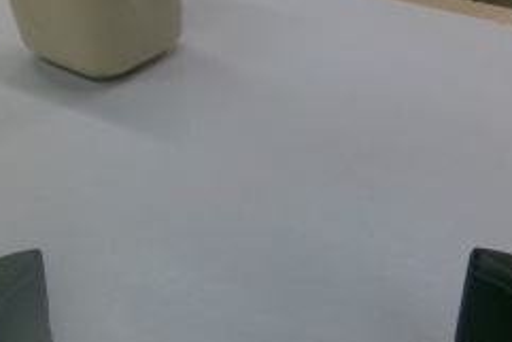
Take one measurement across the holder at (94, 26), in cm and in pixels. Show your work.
True span ≈ 9.4 cm
Edges: (20, 30), (181, 30)
Span in the image = 181 - 20 = 161 px
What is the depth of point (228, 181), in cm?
20.4
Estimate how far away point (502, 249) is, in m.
0.178
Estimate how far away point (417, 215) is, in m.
0.190
